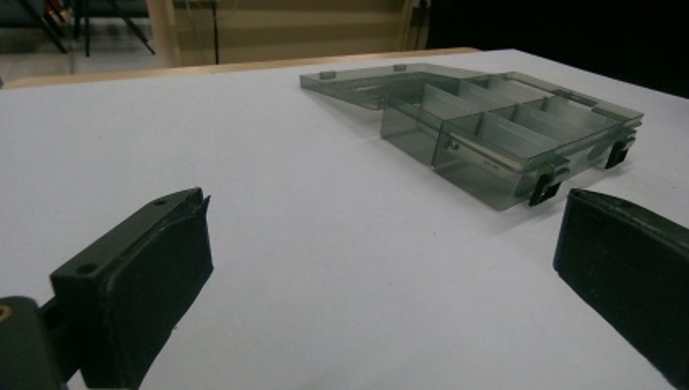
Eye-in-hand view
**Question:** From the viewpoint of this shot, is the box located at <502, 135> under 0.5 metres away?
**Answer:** Yes.

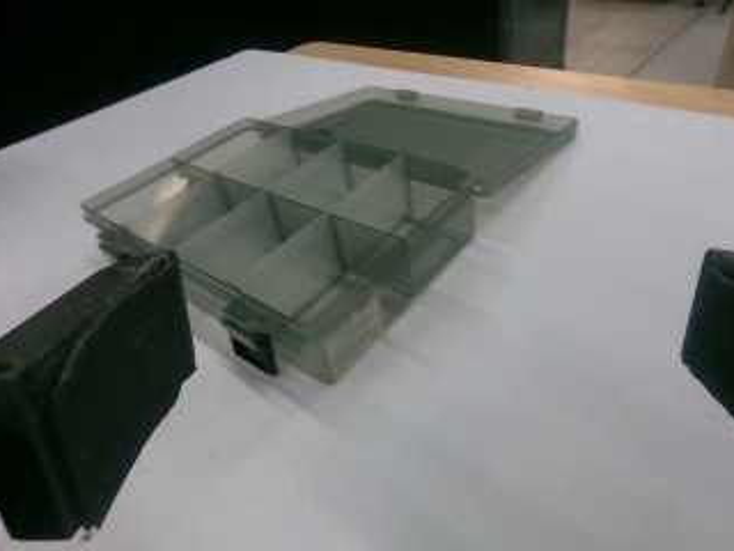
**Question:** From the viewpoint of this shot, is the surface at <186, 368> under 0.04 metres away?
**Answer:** No.

